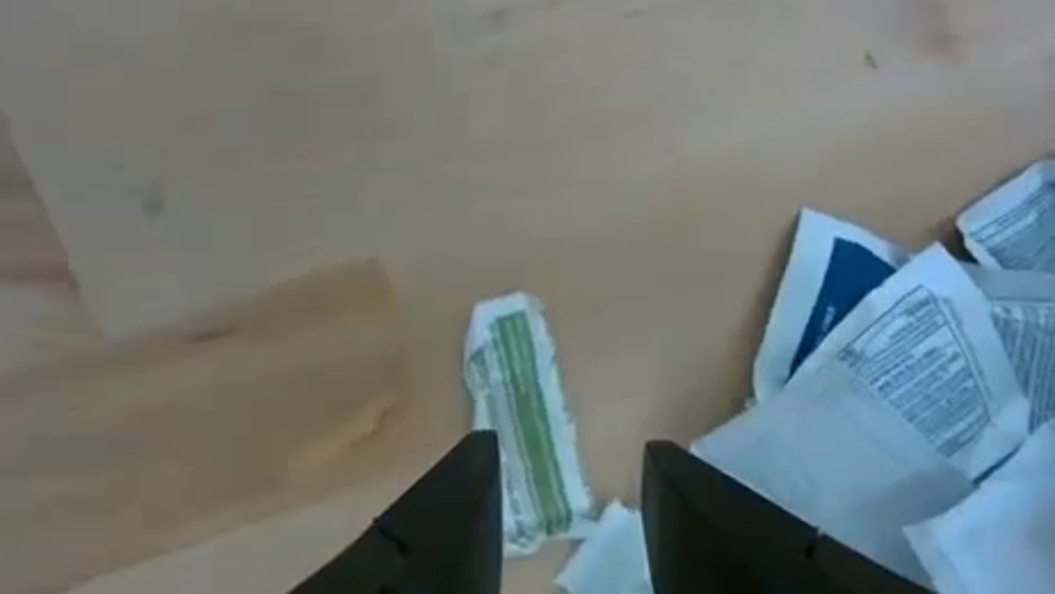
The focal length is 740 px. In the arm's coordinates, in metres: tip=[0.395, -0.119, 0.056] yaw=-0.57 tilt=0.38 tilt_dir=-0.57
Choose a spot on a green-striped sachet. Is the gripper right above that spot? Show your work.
Green-striped sachet: pixel (526, 419)
Going straight down, the gripper lands at: (487, 370)
Offset right in the image ≈ 0.008 m
Offset up in the image ≈ -0.012 m
Image right, in the arm's axes = (cos(yaw), sin(yaw)) = (cos(-0.57), sin(-0.57)) = (0.842, -0.540)
Image up, in the arm's axes = (-sin(yaw), cos(yaw)) = (0.540, 0.842)
Move = offset right · image right + offset up · image up = 0.008 · (0.842, -0.540) + (-0.012) · (0.540, 0.842) = (0.000, -0.014) m
New position = tip + move = (0.395, -0.119) + (0.000, -0.014) = (0.395, -0.133) m
Distance to move = √(0.000² + (-0.014)²) = 0.014 m
Lined up (within 0.02 m)? 0.014 < 0.02, so yes
